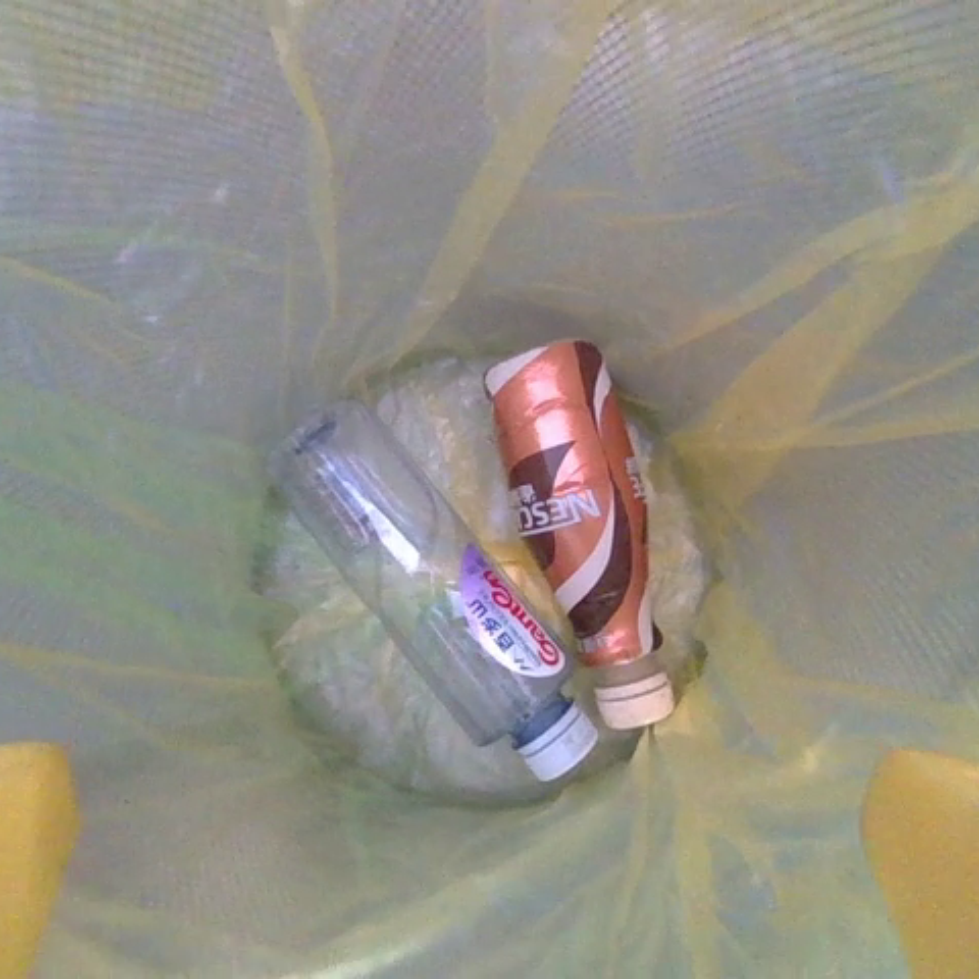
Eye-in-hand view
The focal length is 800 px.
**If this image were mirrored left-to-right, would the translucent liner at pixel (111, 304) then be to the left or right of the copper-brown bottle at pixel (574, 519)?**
right

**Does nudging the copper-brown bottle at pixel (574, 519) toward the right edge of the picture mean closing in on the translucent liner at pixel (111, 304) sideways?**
no

